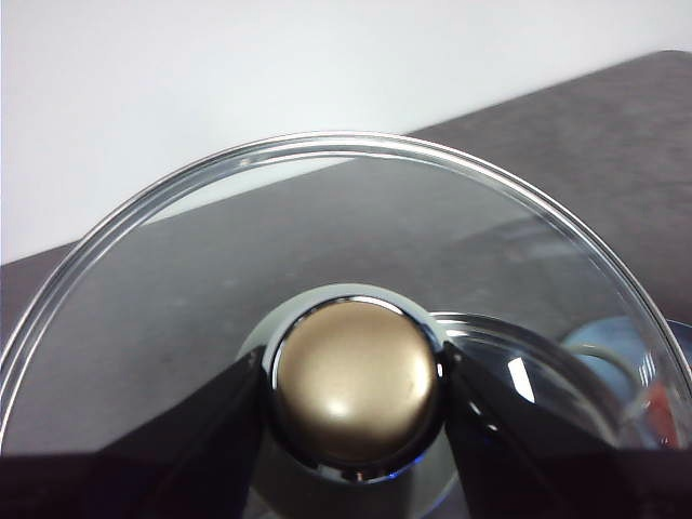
Comparing the surface at (224, 469) and the surface at (436, 96), the more distant object is the surface at (436, 96).
Of the pair the surface at (177, 413) and the surface at (560, 151), the one farther out is the surface at (560, 151).
Of the two, the surface at (181, 191) and the surface at (656, 82), the one nearest the camera is the surface at (181, 191).
The camera is separated from the surface at (612, 63) by 980mm.
Measured in 3D, the distance from the surface at (560, 151) to the surface at (612, 63) is 329mm.
